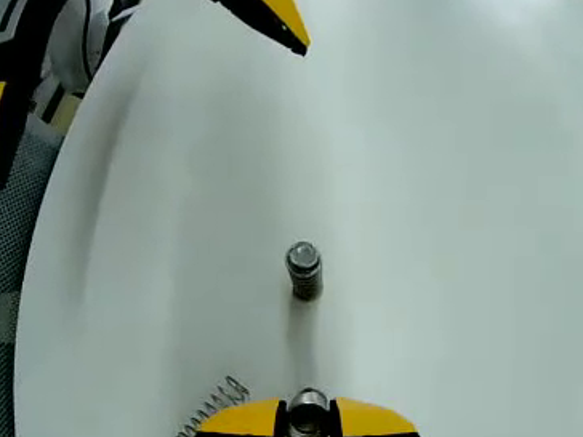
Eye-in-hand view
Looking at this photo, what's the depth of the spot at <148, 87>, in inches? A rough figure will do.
11 in
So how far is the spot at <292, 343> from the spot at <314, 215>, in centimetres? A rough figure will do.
8 cm
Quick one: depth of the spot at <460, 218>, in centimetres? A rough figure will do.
20 cm
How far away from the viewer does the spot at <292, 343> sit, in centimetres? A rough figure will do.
18 cm
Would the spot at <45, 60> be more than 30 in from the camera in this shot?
yes
